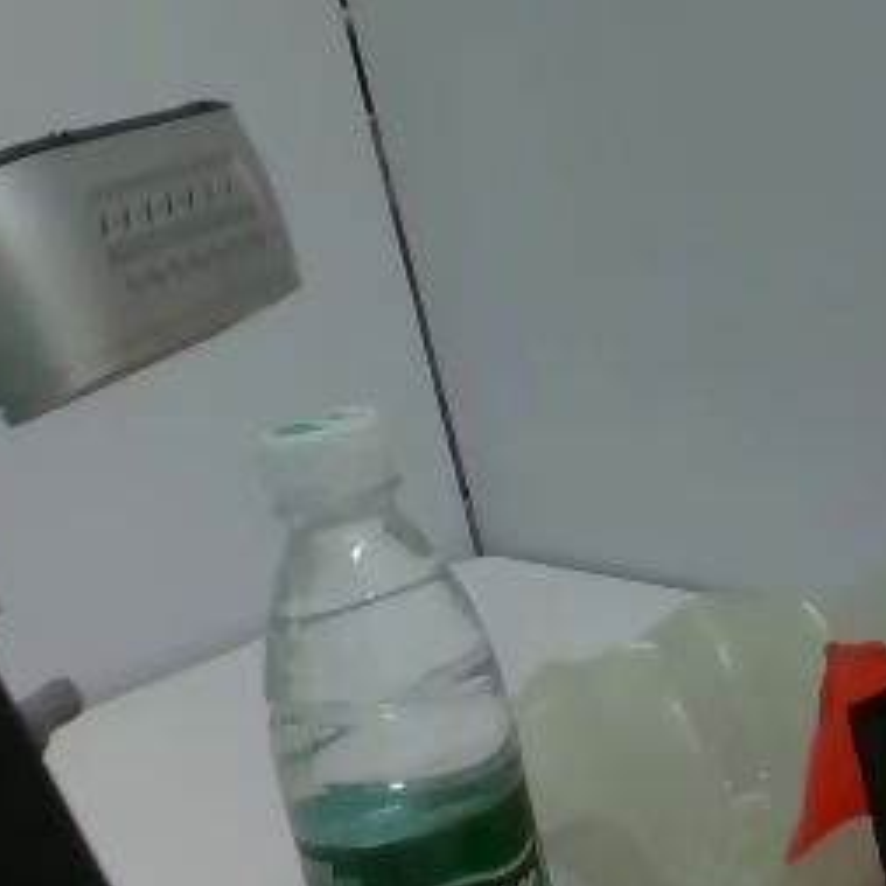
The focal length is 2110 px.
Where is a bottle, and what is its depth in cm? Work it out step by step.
Location: (386, 698)
Opposite edges: (272, 733), (501, 682)
Apparent size = √((501 - 272)² + (733 - 682)²) = 235 px
Actual size ≈ 5.7 cm
Distance from the camera = focal length × actual size / apparent size = 2110 × 5.7 / 235 = 51.2 cm
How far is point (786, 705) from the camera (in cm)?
67.7
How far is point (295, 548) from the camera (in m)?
0.52
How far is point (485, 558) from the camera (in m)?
1.06
